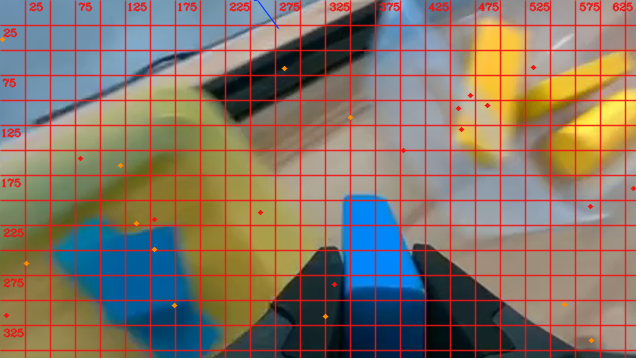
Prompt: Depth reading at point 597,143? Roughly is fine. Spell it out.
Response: twenty-six centimetres

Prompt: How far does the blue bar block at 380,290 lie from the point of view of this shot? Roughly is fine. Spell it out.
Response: eight centimetres

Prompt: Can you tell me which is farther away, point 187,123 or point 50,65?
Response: point 50,65

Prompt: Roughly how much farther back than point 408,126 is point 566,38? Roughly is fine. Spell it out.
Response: five centimetres

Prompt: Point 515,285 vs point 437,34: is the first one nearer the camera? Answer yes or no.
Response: yes

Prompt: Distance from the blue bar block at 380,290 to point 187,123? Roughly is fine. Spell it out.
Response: fourteen centimetres

